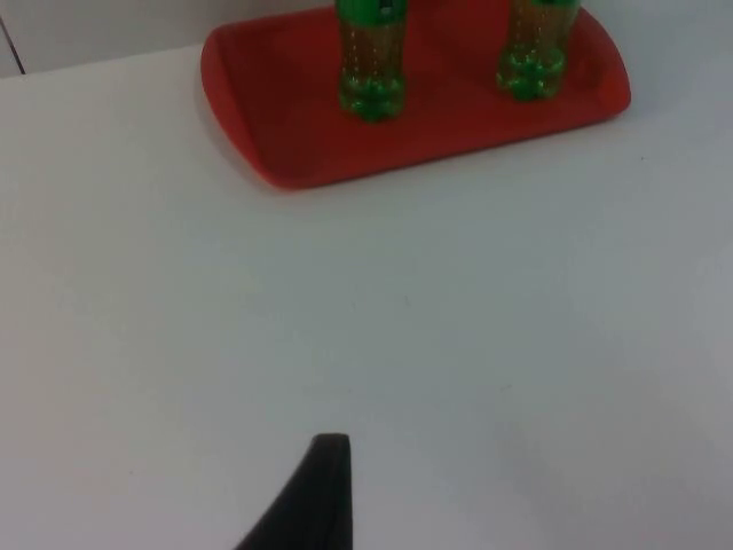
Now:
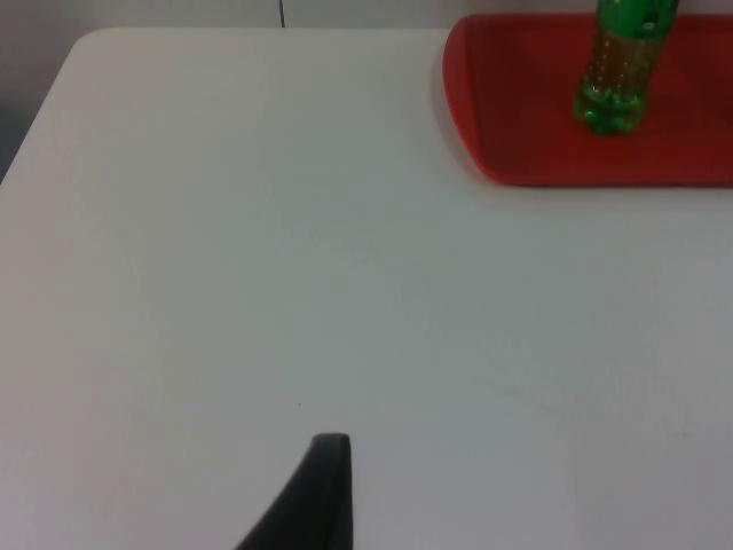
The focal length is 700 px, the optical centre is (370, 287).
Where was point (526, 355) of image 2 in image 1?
[353, 353]
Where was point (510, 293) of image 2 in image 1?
[324, 296]
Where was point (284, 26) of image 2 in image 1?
[23, 73]
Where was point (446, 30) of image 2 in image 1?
[199, 45]
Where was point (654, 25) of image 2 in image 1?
[391, 9]
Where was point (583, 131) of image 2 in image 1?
[355, 121]
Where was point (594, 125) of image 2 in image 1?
[365, 114]
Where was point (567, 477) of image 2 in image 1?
[417, 459]
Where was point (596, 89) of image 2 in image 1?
[356, 80]
